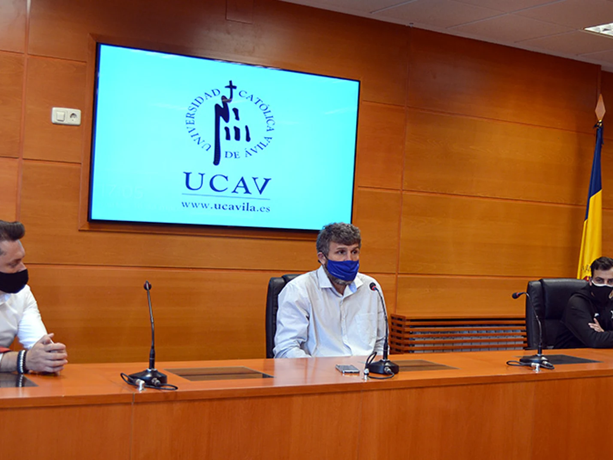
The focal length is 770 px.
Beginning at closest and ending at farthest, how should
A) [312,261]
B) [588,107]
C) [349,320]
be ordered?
[349,320]
[312,261]
[588,107]

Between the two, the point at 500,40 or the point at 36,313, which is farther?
the point at 500,40

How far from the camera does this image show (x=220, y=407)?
2.27 m

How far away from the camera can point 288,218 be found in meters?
4.91

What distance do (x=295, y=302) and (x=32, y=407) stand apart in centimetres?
156

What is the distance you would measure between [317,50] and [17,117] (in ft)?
6.26

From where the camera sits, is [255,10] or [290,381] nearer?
[290,381]

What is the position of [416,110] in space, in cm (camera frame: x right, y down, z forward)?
(77, -83, 538)

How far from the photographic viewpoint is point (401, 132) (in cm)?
532

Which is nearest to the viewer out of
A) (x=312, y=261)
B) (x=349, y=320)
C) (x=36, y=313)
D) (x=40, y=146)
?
(x=36, y=313)

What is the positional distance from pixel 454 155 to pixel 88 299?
9.06ft

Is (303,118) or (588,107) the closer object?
(303,118)

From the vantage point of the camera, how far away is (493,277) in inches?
228

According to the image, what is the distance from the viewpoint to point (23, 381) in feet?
7.35

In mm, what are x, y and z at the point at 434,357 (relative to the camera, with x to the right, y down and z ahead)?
(540, 538, 3262)

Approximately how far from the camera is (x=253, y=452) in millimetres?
2319

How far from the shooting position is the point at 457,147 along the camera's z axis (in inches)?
220

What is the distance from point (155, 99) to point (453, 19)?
207cm

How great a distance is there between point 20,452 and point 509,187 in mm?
4552

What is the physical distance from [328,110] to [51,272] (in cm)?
199

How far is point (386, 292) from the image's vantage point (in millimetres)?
5284

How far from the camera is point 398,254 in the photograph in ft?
17.6

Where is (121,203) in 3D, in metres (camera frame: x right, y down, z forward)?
(-1.06, -0.15, 4.41)
